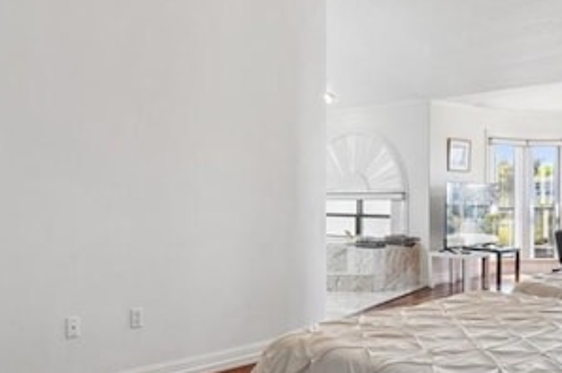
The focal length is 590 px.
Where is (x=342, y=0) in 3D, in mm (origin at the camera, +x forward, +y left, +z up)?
(6504, -664, 1997)

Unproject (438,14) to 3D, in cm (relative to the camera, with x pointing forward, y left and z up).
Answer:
(638, -167, 182)

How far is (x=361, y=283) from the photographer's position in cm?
746

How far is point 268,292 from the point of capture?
4.16 metres

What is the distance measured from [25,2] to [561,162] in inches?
386

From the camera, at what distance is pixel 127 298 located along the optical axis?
3.37 metres

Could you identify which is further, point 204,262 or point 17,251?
point 204,262

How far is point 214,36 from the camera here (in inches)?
153

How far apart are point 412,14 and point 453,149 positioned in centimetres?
284

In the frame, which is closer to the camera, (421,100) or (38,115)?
(38,115)

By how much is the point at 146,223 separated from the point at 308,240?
4.81 ft

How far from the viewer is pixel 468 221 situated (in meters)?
8.91

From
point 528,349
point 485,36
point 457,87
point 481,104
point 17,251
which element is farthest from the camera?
point 481,104

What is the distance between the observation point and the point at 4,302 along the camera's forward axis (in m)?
2.91

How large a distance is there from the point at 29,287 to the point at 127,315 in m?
0.60

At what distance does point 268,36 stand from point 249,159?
0.91 m

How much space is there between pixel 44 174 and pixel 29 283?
57 cm

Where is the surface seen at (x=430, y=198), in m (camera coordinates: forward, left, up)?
(8.10, -2.06, -0.18)

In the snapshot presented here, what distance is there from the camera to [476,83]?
7.64 m

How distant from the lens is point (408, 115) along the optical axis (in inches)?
332

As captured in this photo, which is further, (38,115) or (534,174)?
(534,174)

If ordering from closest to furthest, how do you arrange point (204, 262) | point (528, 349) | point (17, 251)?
point (528, 349), point (17, 251), point (204, 262)

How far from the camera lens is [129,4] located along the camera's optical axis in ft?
11.3
